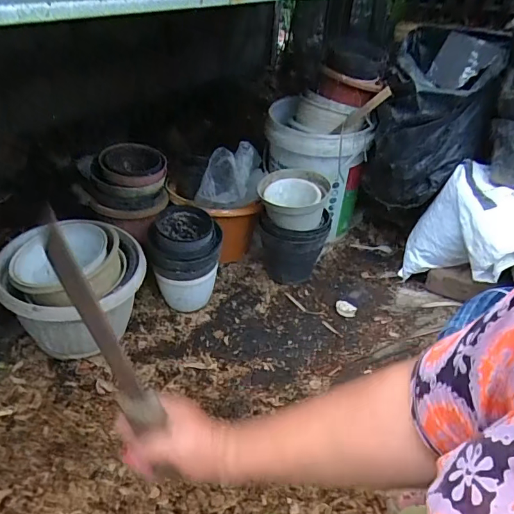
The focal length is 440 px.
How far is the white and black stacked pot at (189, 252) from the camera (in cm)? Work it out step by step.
Endpoints: (184, 205), (184, 313)
Actual size ≈ 26.2 cm
Size in pixels = 313 − 205 = 108 px
Distance from the camera = focal length × actual size / size in pixels = 440 × 26.2 / 108 = 106.7 cm
